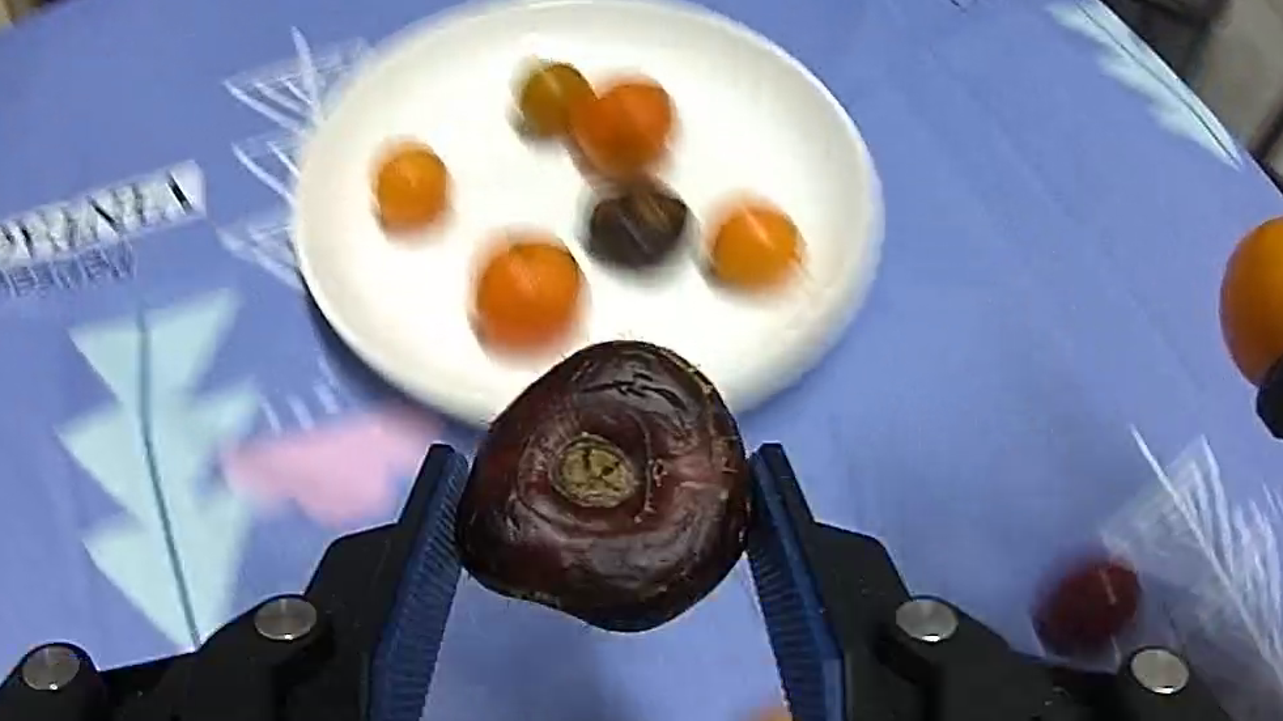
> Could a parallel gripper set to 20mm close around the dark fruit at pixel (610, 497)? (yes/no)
no
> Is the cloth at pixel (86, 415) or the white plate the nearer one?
cloth
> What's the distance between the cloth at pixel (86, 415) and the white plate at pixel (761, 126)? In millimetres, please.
344
